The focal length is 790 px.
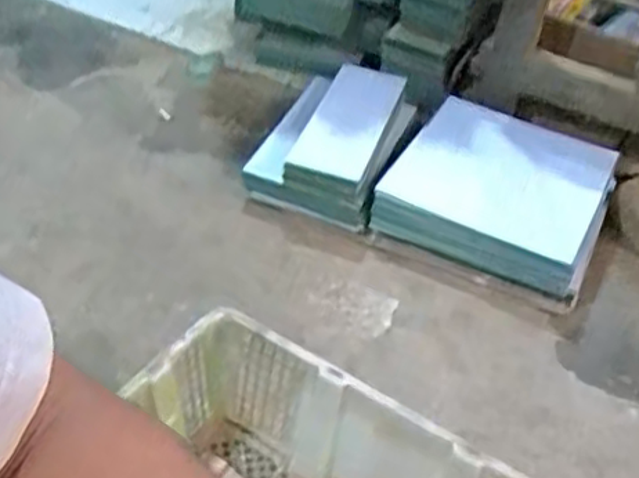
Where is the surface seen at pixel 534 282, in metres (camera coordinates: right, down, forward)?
(0.316, 0.064, 1.153)

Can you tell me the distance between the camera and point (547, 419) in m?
1.031

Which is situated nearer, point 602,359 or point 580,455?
point 580,455

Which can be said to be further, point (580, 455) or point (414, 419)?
point (580, 455)

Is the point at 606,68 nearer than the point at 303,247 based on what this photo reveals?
No

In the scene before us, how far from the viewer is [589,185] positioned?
50.07 inches

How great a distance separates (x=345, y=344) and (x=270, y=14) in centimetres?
73.6

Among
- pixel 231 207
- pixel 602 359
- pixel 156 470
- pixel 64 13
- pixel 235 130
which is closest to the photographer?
pixel 156 470

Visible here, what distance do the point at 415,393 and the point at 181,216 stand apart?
465mm

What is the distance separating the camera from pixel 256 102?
1.519m

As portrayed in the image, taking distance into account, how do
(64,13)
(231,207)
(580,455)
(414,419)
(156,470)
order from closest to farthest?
(156,470) < (414,419) < (580,455) < (231,207) < (64,13)

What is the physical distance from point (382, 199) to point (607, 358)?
39.9cm

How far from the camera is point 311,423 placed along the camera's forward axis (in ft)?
2.862

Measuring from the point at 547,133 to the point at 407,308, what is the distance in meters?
0.471

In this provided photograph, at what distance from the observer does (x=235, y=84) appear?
154.7 centimetres

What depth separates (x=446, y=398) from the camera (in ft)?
3.375

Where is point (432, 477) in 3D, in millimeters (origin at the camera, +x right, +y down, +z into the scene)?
(118, 250, 818)

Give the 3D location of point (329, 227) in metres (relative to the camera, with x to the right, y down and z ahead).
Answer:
(0.017, -0.019, 1.257)

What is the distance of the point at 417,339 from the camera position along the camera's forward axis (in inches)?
43.63

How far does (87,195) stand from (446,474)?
2.533 feet

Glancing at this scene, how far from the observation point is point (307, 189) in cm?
121.2

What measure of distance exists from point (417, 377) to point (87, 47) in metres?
0.953

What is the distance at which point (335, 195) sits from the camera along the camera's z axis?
1.195 m
